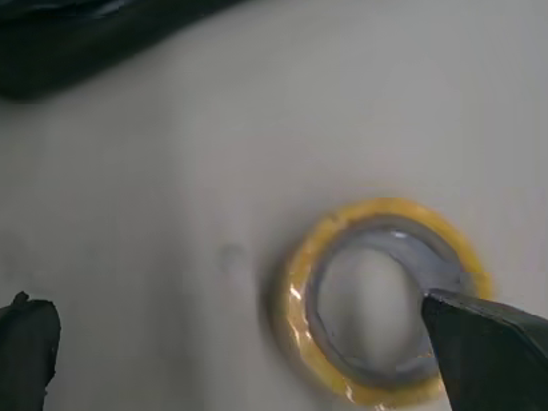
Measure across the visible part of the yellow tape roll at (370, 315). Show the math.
Physical span ≈ 4.8 cm
Edge pixels: (332, 393), (423, 208)
Span in pixels = √((423 − 332)² + (393 − 208)²) = 206 px
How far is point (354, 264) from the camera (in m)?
0.13
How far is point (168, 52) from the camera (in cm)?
14.0
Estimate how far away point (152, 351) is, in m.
0.12
